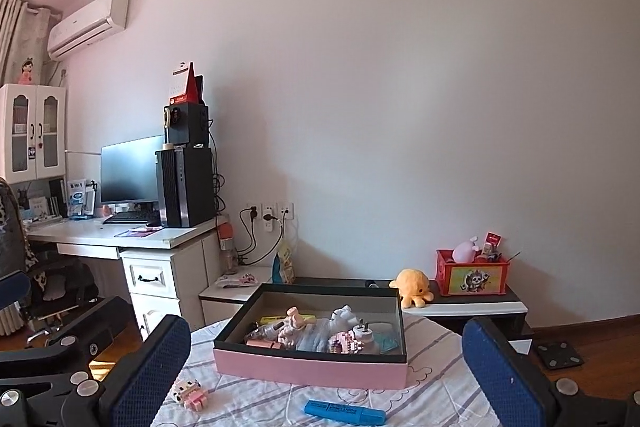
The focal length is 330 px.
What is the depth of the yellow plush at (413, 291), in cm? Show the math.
True size ~ 18.4 cm
Opposite edges: (401, 270), (423, 307)
Apparent size = sqrt((423 - 401)**2 + (307 - 270)**2) = 43 px
Distance from the camera = focal length * true size / apparent size = 330 * 18.4 / 43 = 141.2 cm
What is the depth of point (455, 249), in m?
1.447
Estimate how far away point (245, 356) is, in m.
0.433
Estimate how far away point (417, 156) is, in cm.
150.7
